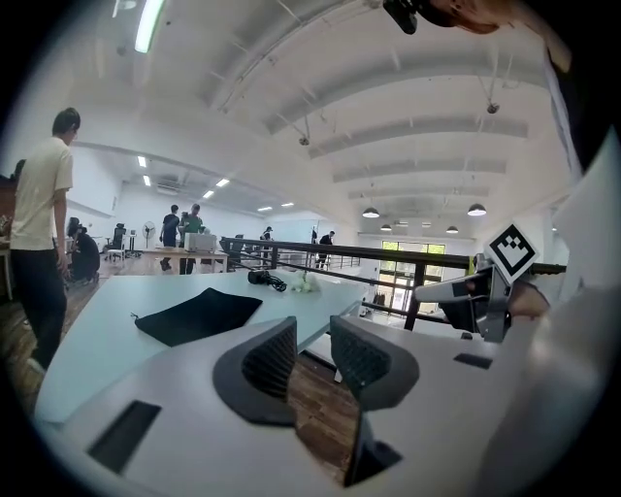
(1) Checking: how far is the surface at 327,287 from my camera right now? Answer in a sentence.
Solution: Relative to the camera, the surface at 327,287 sits at a depth of 0.854 m.
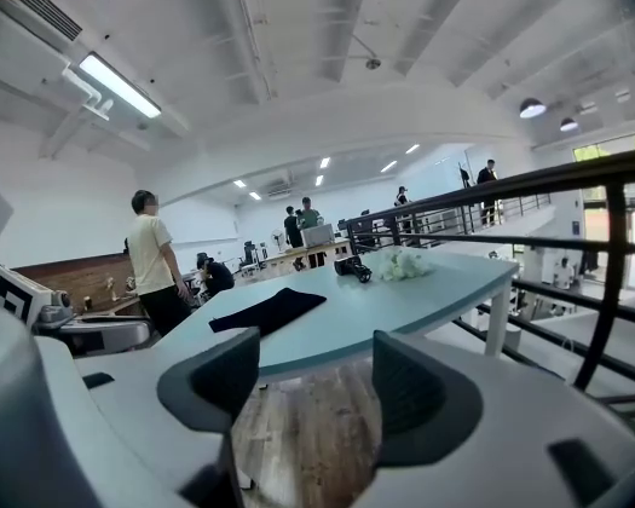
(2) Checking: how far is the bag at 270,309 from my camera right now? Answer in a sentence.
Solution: Relative to the camera, the bag at 270,309 sits at a depth of 0.603 m.
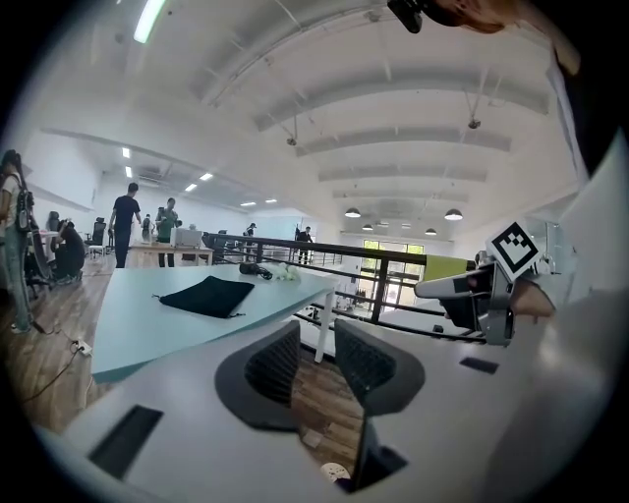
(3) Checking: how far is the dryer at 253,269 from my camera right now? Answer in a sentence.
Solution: Relative to the camera, the dryer at 253,269 sits at a depth of 0.891 m.
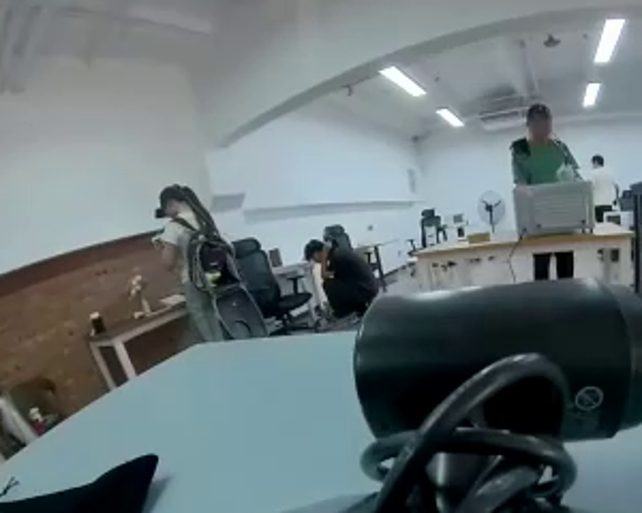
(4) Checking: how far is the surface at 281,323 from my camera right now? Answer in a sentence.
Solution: Relative to the camera, the surface at 281,323 sits at a depth of 3.673 m.
